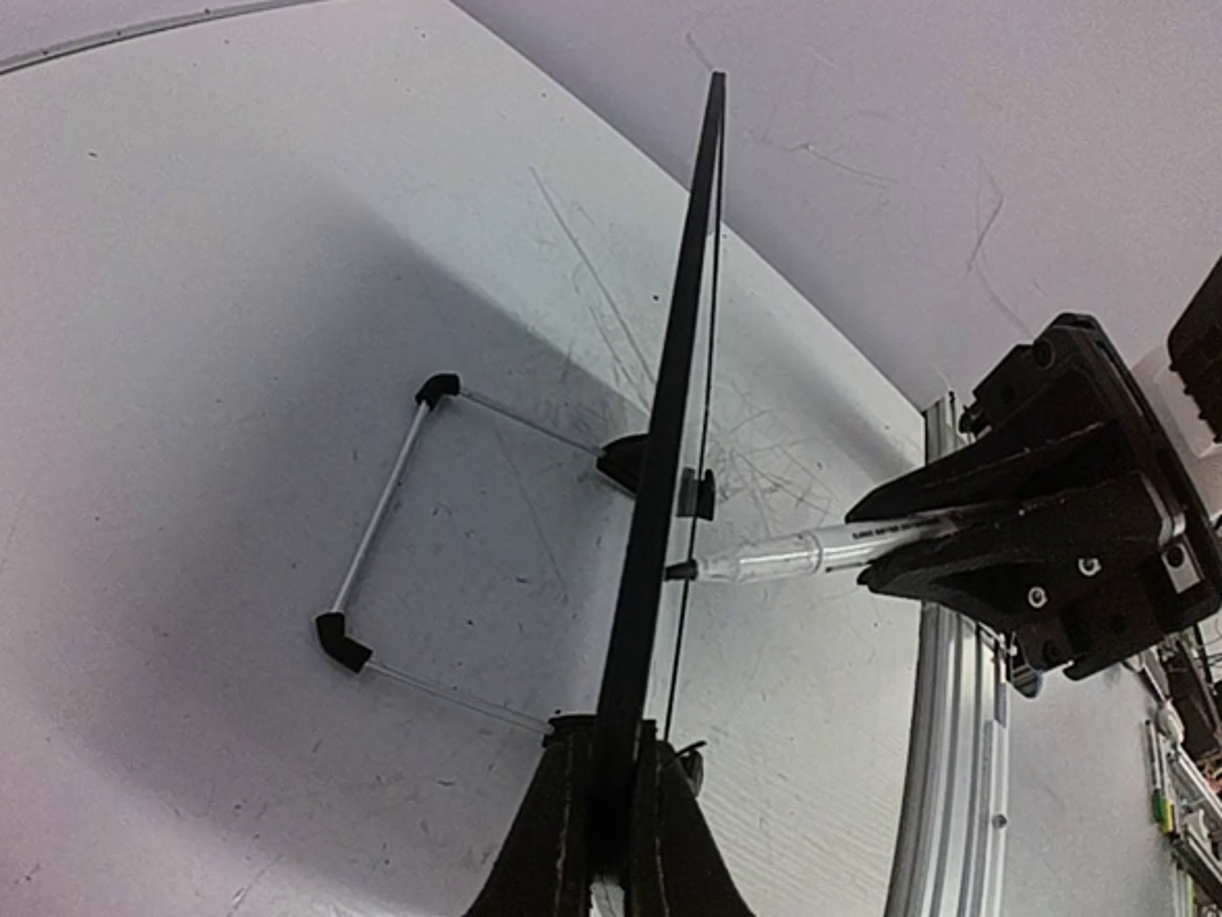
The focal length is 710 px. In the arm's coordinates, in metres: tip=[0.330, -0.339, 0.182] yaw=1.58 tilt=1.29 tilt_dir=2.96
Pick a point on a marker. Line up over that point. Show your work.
Marker: pixel (851, 544)
Where the gripper would land: (338, 857)
Gap right in the image ~ 0.056 m
Gap up in the image ~ 0.053 m
Image right, in the arm's axes = (cos(yaw), sin(yaw)) = (cos(1.58), sin(1.58)) = (-0.009, 1.000)
Image up, in the arm's axes = (-sin(yaw), cos(yaw)) = (-1.000, -0.009)
Move = gap right * image right + gap up * image up = 0.056 * (-0.009, 1.000) + 0.053 * (-1.000, -0.009) = (-0.054, 0.056) m
New position = tip + move = (0.330, -0.339) + (-0.054, 0.056) = (0.276, -0.283) m
Length of the move = sqrt((-0.054)**2 + 0.056**2) = 0.078 m
Lined up before moving (within 0.02 m)? 0.078 >= 0.02, so no
